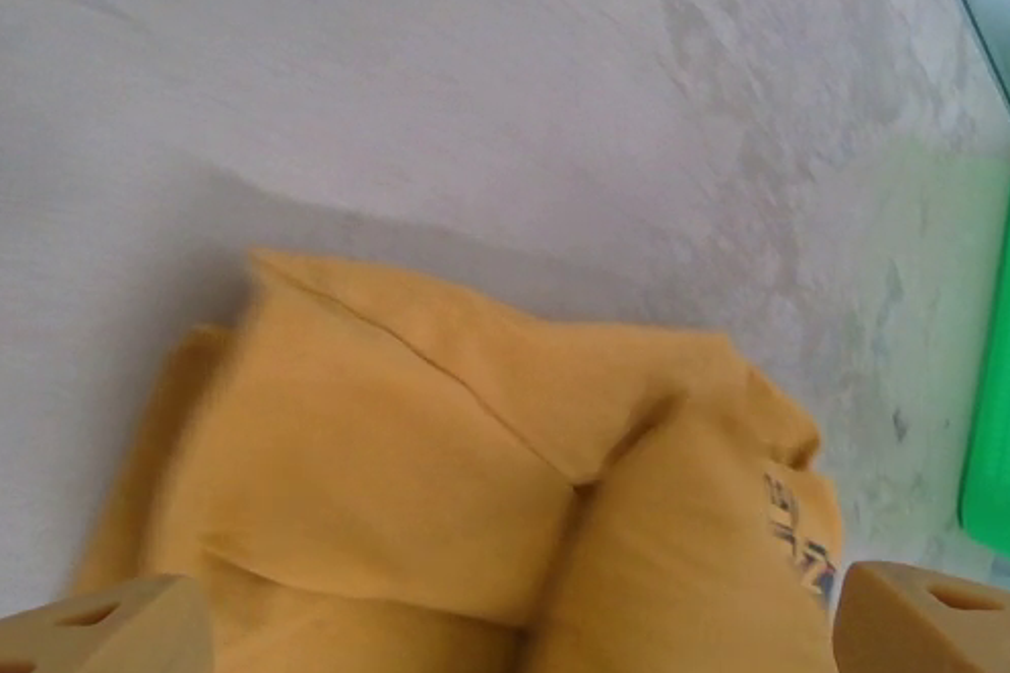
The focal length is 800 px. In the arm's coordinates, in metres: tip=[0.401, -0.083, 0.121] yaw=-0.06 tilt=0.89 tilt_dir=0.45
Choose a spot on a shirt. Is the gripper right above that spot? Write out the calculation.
Shirt: pixel (456, 480)
Going straight down, the gripper lands at: (173, 461)
Error right in the picture ≈ 0.070 m
Error up in the picture ≈ -0.016 m
Picture right, in the arm's axes = (cos(yaw), sin(yaw)) = (cos(-0.06), sin(-0.06)) = (0.998, -0.060)
Picture up, in the arm's axes = (-sin(yaw), cos(yaw)) = (0.060, 0.998)
Move = error right × picture right + error up × picture up = 0.070 × (0.998, -0.060) + (-0.016) × (0.060, 0.998) = (0.069, -0.020) m
Target = tip + move = (0.401, -0.083) + (0.069, -0.020) = (0.470, -0.103) m
Distance to move = √(0.069² + (-0.020)²) = 0.072 m
Lined up (within 0.02 m)? 0.072 ≥ 0.02, so no
